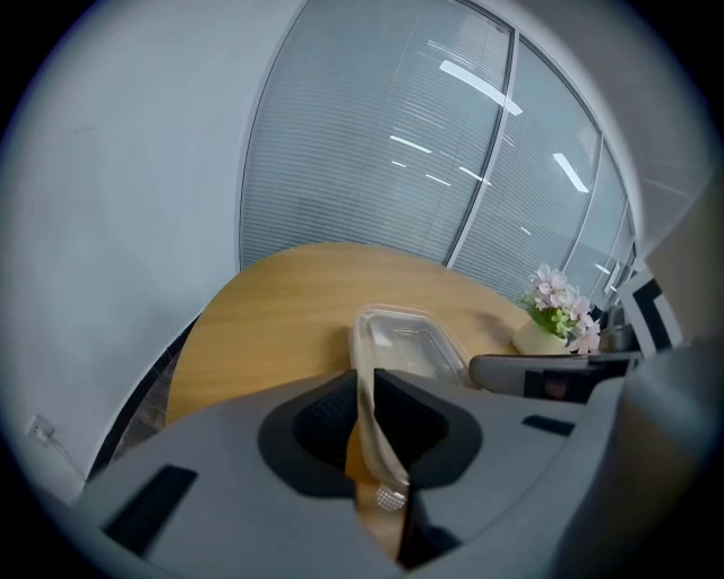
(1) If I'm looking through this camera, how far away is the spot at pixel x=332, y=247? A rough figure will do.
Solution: about 50 centimetres
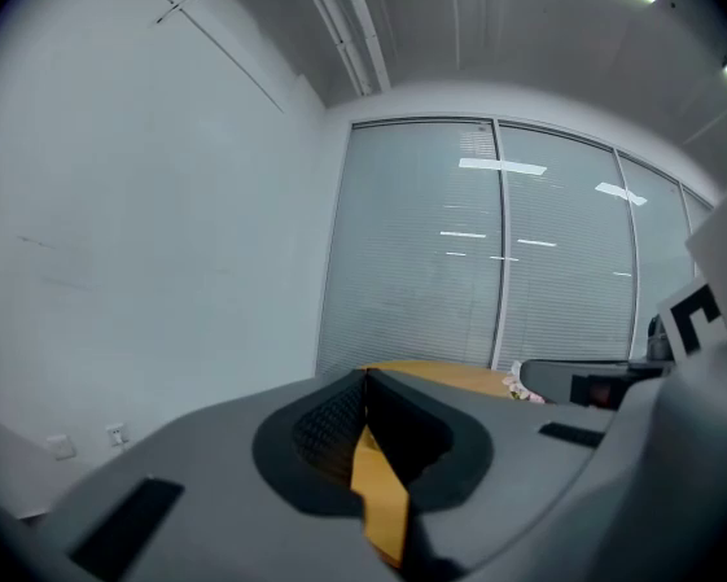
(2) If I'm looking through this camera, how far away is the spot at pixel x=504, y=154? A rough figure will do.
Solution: about 92 centimetres
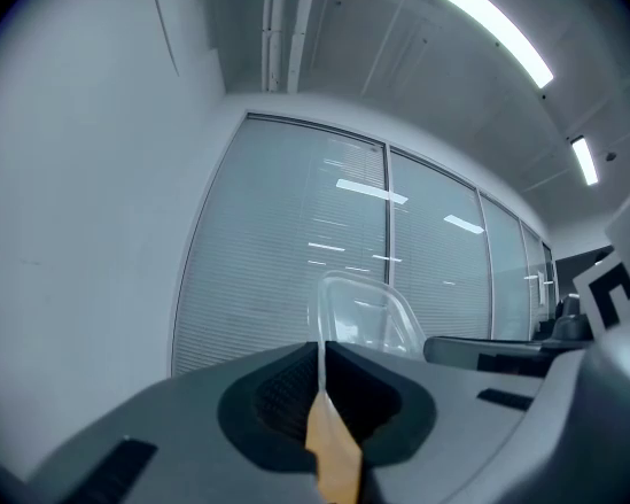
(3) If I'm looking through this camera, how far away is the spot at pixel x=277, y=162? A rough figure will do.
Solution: about 95 centimetres
